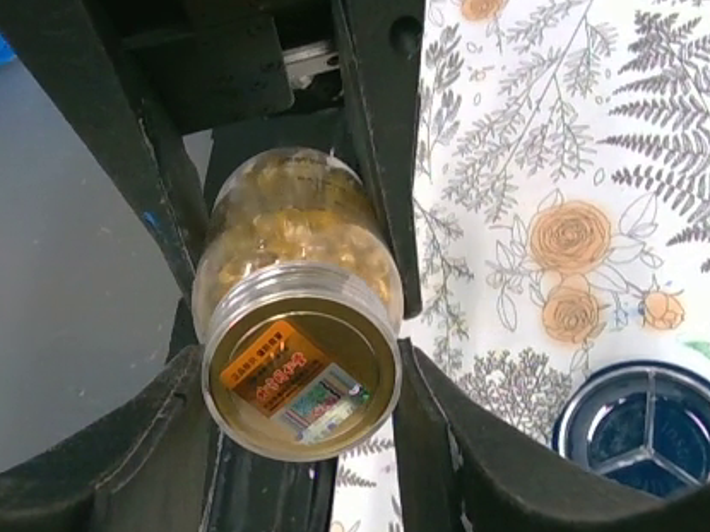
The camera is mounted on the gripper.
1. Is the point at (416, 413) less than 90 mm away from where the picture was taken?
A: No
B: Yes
A
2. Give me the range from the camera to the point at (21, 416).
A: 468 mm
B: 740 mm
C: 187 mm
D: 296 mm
A
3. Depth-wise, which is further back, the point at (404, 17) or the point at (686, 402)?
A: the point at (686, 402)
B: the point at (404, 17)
A
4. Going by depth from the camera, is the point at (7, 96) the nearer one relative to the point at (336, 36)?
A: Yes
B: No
B
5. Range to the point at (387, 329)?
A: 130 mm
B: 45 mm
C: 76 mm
A
